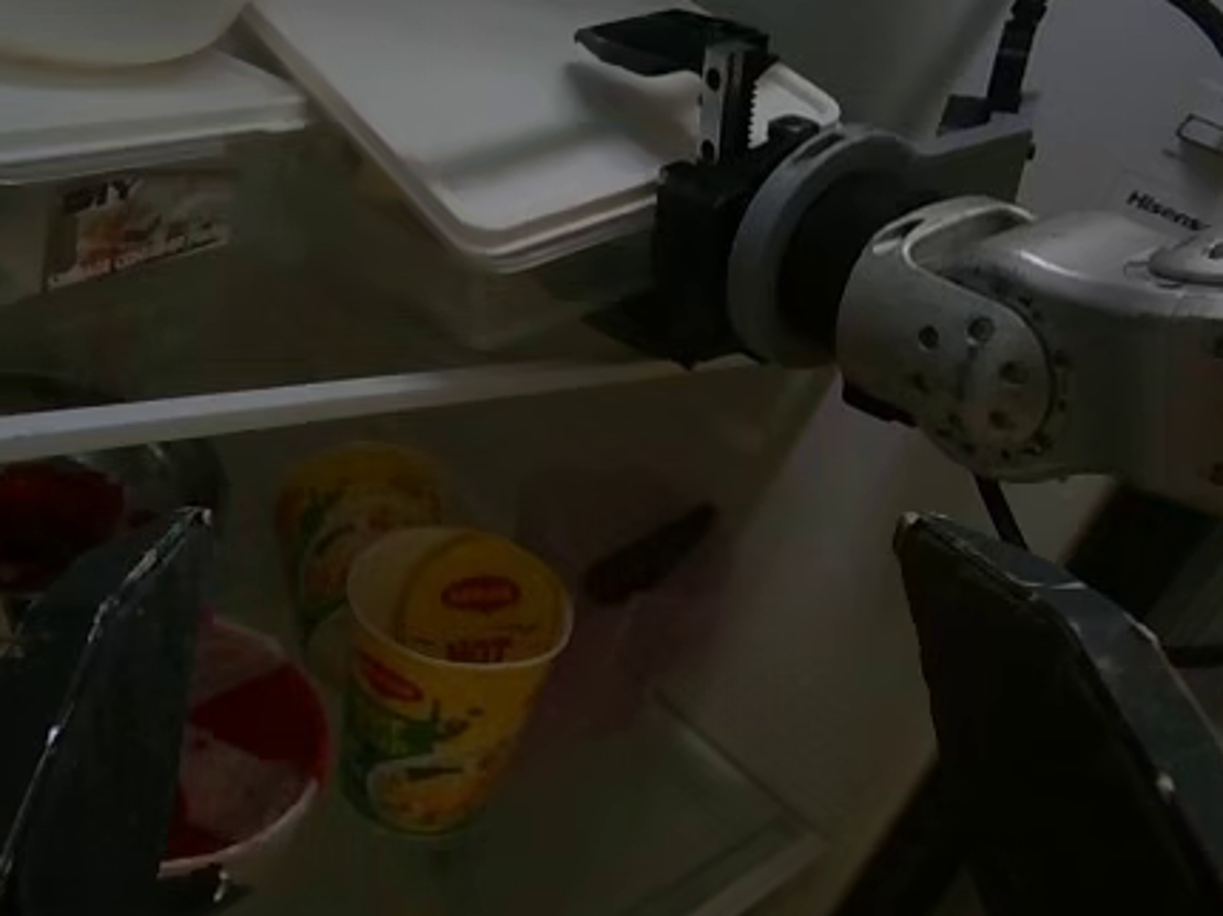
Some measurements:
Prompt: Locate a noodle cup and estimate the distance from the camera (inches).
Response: (x=450, y=667), 16.0 inches

